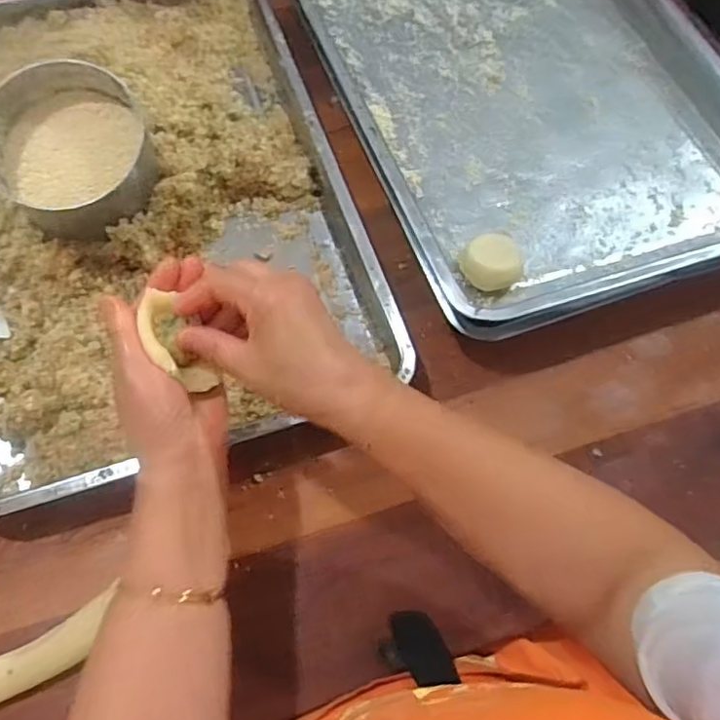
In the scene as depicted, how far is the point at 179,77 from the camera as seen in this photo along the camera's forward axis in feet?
2.13

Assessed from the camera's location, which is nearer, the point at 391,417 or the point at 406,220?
the point at 391,417

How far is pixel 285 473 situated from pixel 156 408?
0.18 metres

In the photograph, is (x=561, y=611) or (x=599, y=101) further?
(x=599, y=101)

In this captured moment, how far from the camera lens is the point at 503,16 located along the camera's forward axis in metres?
0.74

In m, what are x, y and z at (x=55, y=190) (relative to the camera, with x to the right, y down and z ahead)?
(-0.284, -0.158, 0.537)

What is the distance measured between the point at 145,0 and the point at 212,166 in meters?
0.29

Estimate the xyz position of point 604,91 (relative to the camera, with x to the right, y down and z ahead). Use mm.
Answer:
(273, -306, 703)

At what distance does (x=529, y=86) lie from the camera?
694mm

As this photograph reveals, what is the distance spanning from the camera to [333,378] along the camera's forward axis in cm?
36.6

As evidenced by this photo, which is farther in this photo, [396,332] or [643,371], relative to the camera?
[643,371]

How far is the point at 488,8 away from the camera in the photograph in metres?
0.74

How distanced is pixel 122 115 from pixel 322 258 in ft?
0.75

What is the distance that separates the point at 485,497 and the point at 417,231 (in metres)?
0.27

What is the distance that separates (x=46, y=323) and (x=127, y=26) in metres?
0.37

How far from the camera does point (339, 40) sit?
697 millimetres

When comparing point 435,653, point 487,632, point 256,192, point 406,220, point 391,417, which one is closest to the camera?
point 391,417

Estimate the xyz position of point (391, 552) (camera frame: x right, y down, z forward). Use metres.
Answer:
(0.023, 0.158, 0.512)

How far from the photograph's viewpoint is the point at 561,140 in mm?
670

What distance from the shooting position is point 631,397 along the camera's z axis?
1.937ft

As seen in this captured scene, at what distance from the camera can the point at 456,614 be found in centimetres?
50.2

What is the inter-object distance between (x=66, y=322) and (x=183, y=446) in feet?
0.80

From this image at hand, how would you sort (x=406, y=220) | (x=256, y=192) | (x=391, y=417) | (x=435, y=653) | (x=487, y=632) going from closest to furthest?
(x=391, y=417) → (x=435, y=653) → (x=487, y=632) → (x=406, y=220) → (x=256, y=192)
